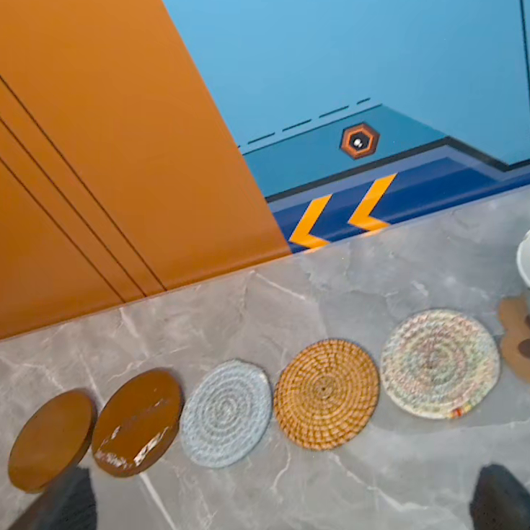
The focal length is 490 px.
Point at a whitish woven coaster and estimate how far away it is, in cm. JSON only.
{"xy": [439, 365], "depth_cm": 44.6}
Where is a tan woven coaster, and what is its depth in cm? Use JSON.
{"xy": [327, 394], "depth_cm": 47.2}
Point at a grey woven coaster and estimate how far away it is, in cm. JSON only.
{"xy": [225, 424], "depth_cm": 49.0}
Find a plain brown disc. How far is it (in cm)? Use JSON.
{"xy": [52, 449], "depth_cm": 55.1}
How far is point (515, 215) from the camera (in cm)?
53.9
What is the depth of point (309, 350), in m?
0.52
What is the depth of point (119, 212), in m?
0.63
